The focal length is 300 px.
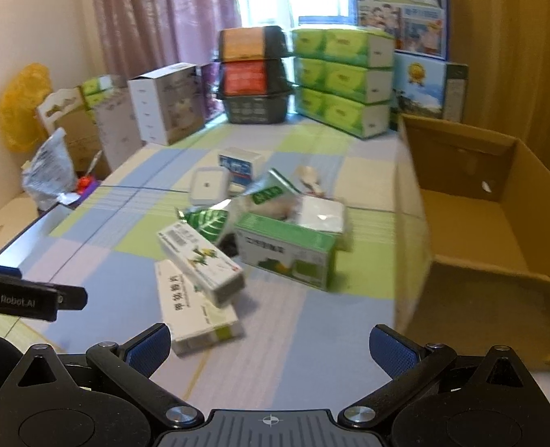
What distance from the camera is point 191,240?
0.332 metres

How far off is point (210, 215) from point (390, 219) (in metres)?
0.256

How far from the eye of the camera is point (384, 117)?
0.653 metres

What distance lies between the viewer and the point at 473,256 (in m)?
0.349

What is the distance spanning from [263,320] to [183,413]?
0.255m

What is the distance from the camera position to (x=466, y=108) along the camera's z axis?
683 mm

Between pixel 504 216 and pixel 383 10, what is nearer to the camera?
pixel 504 216

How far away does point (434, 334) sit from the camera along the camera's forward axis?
8.24 inches

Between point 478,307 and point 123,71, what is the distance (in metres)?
2.227

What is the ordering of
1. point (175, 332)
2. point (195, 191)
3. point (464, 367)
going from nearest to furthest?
point (464, 367) → point (175, 332) → point (195, 191)

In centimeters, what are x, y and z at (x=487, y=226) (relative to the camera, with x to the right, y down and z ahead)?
(33.4, -0.4, 39.6)

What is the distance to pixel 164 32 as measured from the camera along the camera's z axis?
56.58 inches

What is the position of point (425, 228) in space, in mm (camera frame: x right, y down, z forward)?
(108, 1, 201)

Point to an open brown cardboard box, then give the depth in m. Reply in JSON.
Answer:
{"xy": [486, 232], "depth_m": 0.385}

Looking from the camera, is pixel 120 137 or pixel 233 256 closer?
pixel 233 256

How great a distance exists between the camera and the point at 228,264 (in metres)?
0.297

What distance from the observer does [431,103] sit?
57.3cm

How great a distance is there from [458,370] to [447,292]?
13.1 centimetres
